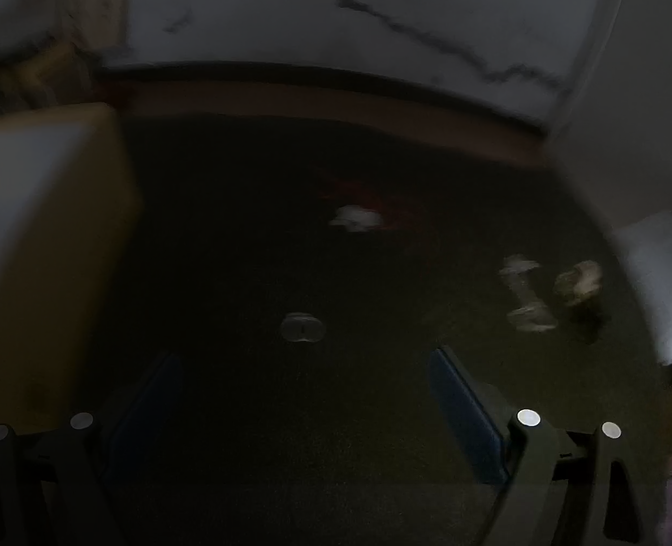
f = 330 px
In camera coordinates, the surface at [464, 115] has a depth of 152.1 cm.
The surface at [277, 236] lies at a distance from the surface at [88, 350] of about 18.3 cm.
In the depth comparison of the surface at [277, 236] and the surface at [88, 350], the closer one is the surface at [88, 350].
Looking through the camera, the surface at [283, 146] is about 35.5 cm away.
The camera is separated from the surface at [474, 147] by 135.3 cm.
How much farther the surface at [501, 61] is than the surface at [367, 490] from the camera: 107.5 cm.
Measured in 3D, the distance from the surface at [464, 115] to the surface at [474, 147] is 30.8 cm.
